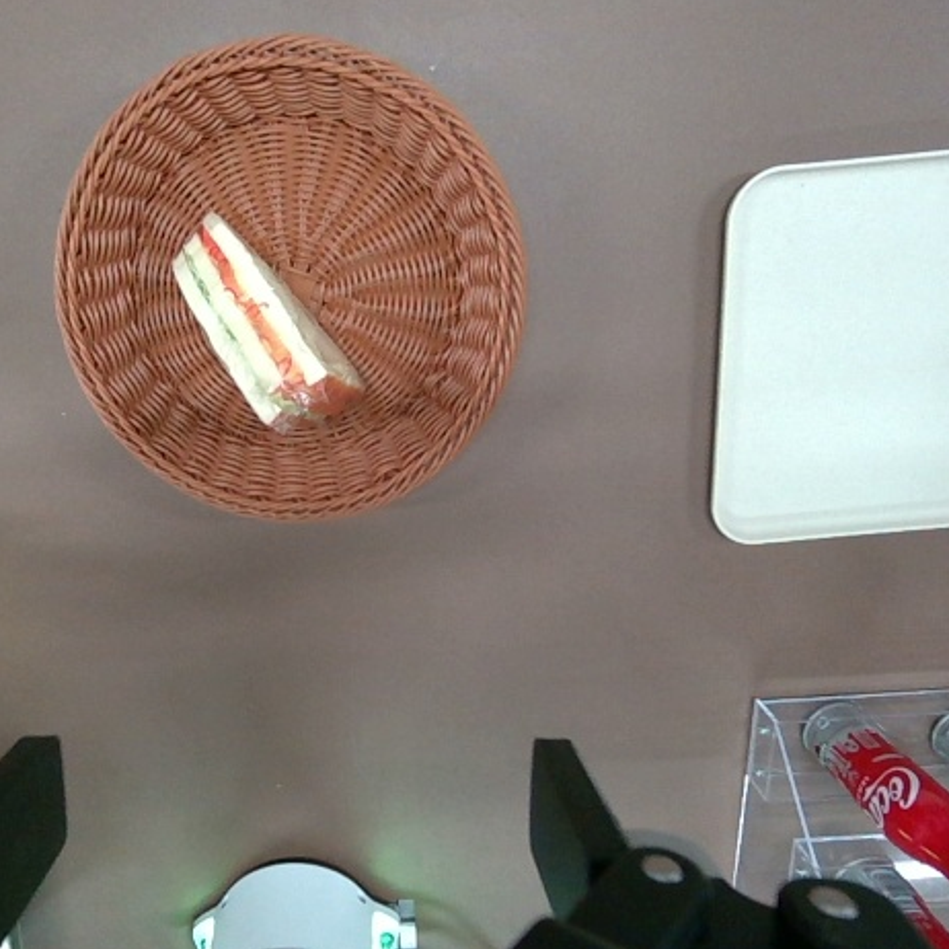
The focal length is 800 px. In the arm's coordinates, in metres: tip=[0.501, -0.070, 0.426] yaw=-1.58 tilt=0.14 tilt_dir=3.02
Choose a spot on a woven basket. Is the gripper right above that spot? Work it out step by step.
Woven basket: at (111, 196)
Where the gripper would land: (349, 402)
Gap right in the image ≈ -0.144 m
Gap up in the image ≈ 0.132 m
Image right, in the arm's axes = (cos(yaw), sin(yaw)) = (cos(-1.58), sin(-1.58)) = (-0.009, -1.000)
Image up, in the arm's axes = (-sin(yaw), cos(yaw)) = (1.000, -0.009)
Move = gap right * image right + gap up * image up = -0.144 * (-0.009, -1.000) + 0.132 * (1.000, -0.009) = (0.133, 0.143) m
New position = tip + move = (0.501, -0.070) + (0.133, 0.143) = (0.634, 0.073) m
Length of the move = sqrt(0.133^2 + 0.143^2) = 0.195 m
Lined up (within 0.02 m)? 0.195 >= 0.02, so no
